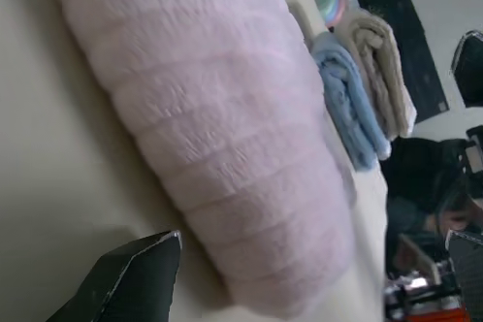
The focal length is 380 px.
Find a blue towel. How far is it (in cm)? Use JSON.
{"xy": [348, 97], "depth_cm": 43.3}
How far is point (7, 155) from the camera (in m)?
0.07
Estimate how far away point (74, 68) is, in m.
0.09
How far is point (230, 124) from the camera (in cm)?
9.2
